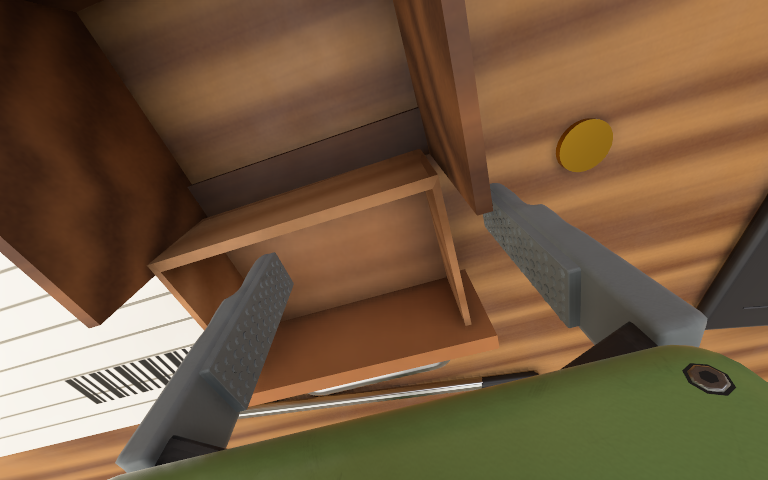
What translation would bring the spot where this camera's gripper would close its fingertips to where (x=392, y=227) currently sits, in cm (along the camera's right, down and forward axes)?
(0.8, -0.9, 6.3)

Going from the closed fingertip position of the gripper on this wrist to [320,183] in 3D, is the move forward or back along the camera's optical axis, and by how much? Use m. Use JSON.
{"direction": "forward", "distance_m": 0.044}

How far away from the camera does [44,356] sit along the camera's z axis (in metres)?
0.283

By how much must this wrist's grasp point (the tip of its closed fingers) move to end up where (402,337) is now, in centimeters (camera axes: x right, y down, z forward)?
(1.5, 6.7, 5.0)

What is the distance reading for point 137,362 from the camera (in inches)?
11.50

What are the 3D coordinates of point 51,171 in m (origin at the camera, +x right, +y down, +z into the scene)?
(-0.145, -0.030, 0.125)

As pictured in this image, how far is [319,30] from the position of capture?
16.7 cm

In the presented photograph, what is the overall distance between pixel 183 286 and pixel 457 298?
6.60 inches

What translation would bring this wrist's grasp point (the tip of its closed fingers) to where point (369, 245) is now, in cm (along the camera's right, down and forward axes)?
(-0.9, 0.4, 7.0)

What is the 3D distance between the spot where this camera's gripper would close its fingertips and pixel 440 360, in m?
0.095

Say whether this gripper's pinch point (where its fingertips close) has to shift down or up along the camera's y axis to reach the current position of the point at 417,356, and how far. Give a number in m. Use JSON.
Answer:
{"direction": "down", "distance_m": 0.074}

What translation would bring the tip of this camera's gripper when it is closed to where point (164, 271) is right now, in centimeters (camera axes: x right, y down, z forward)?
(-12.1, 1.8, 1.4)

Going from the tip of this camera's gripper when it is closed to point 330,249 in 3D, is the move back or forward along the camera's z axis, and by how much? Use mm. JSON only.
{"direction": "forward", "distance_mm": 70}

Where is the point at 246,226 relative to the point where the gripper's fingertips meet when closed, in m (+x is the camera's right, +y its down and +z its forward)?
(-0.074, -0.007, 0.014)

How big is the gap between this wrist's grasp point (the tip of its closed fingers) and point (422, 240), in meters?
0.076

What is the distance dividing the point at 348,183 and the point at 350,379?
0.128 m

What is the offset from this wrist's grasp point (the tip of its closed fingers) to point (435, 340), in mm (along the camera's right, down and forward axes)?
(36, 65, 39)

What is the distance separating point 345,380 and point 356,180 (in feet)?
0.429

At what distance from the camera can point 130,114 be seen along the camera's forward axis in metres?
0.173

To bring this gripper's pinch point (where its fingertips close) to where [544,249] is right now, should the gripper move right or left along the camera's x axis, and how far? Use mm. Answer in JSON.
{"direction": "right", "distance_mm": 50}
